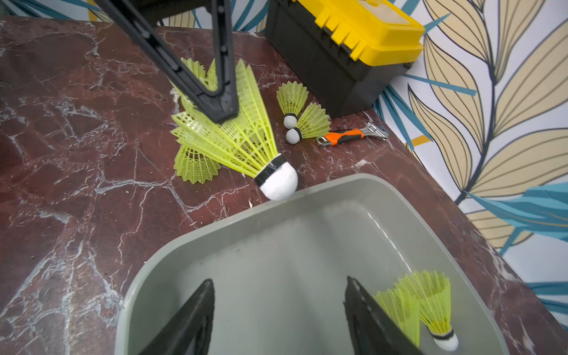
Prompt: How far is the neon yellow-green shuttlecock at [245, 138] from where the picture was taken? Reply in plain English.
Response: The neon yellow-green shuttlecock at [245, 138] sits 12.2 centimeters from the camera.

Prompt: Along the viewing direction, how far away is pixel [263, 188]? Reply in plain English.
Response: From the viewpoint of this photo, pixel [263, 188] is 12.8 centimeters away.

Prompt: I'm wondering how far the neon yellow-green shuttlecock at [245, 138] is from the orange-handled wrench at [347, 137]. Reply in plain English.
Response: The distance of the orange-handled wrench at [347, 137] from the neon yellow-green shuttlecock at [245, 138] is about 33.8 centimeters.

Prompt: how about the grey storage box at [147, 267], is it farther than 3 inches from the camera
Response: Yep

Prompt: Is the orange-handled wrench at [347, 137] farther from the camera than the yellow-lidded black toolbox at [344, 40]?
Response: Yep

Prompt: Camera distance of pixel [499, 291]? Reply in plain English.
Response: The z-distance from the camera to pixel [499, 291] is 33.2 centimeters.

